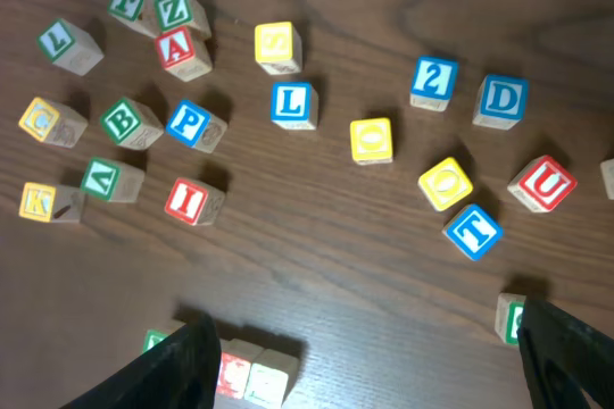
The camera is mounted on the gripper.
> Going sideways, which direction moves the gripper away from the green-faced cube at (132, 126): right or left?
right
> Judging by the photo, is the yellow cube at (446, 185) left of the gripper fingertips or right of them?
right
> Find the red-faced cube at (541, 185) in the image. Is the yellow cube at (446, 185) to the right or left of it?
left
